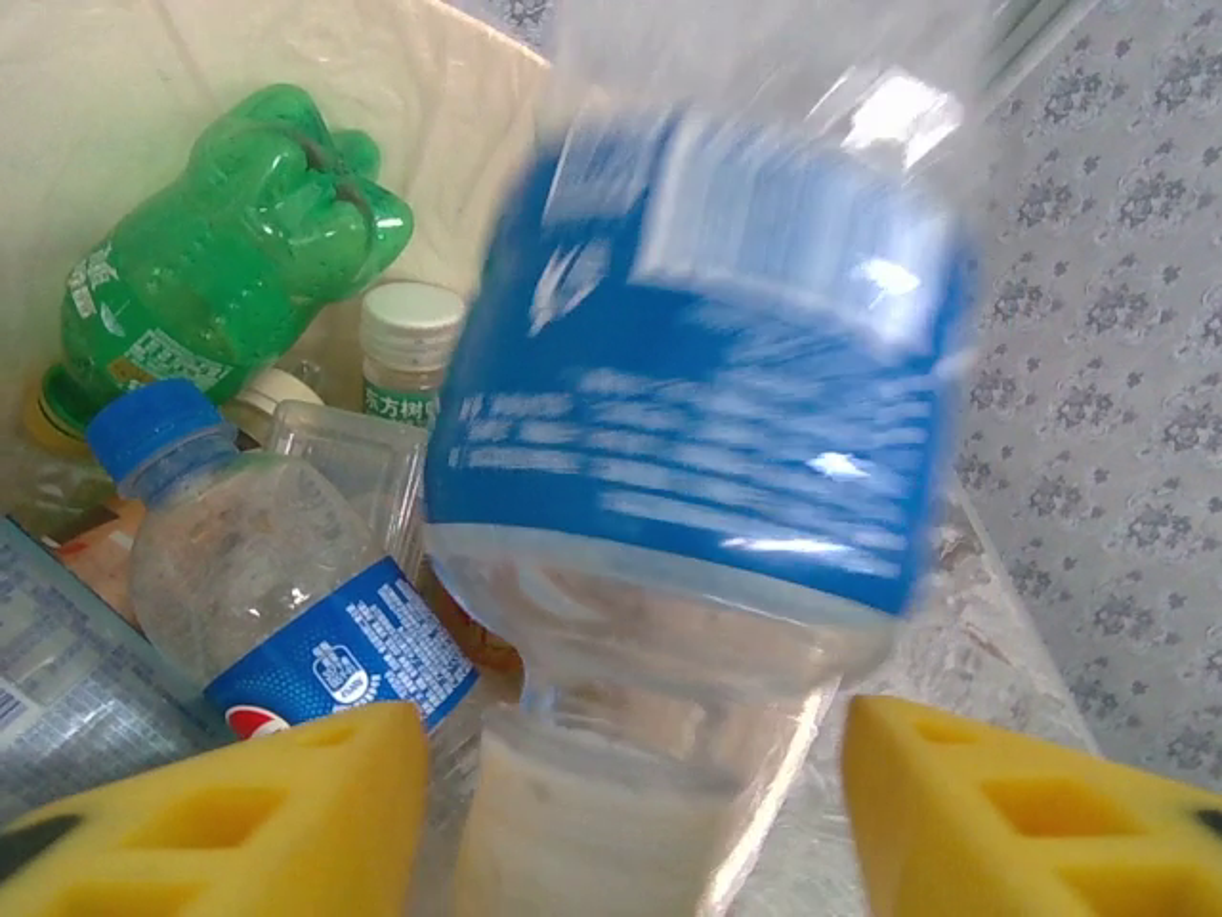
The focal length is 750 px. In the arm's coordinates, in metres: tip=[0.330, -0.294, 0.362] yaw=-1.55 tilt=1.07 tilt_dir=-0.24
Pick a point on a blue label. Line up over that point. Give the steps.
Blue label: pixel (705, 381)
Going straight down, the gripper lands at: (600, 755)
Offset right in the picture: about -0.005 m (measured in the arm's xy plane; from this camera angle, the point appears right of the landing spot)
Offset up in the picture: about 0.033 m
Picture right, in the arm's axes = (cos(yaw), sin(yaw)) = (cos(-1.55), sin(-1.55)) = (0.021, -1.000)
Picture up, in the arm's axes = (-sin(yaw), cos(yaw)) = (1.000, 0.021)
Move = offset right * picture right + offset up * picture up = -0.005 * (0.021, -1.000) + 0.033 * (1.000, 0.021) = (0.033, 0.006) m
Target = tip + move = (0.330, -0.294) + (0.033, 0.006) = (0.363, -0.288) m
Distance to move = sqrt(0.033^2 + 0.006^2) = 0.034 m
Already lined up (within 0.02 m)? 0.034 >= 0.02, so no
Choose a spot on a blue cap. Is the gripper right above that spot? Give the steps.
Blue cap: pixel (157, 428)
Going straight down, the gripper lands at: (600, 755)
Offset right in the picture: about -0.085 m
Offset up in the picture: about 0.090 m
Picture right, in the arm's axes = (cos(yaw), sin(yaw)) = (cos(-1.55), sin(-1.55)) = (0.021, -1.000)
Picture up, in the arm's axes = (-sin(yaw), cos(yaw)) = (1.000, 0.021)
Move = offset right * picture right + offset up * picture up = -0.085 * (0.021, -1.000) + 0.090 * (1.000, 0.021) = (0.088, 0.087) m
Target = tip + move = (0.330, -0.294) + (0.088, 0.087) = (0.418, -0.207) m
Distance to move = sqrt(0.088^2 + 0.087^2) = 0.124 m
Lined up (within 0.02 m)? 0.124 >= 0.02, so no
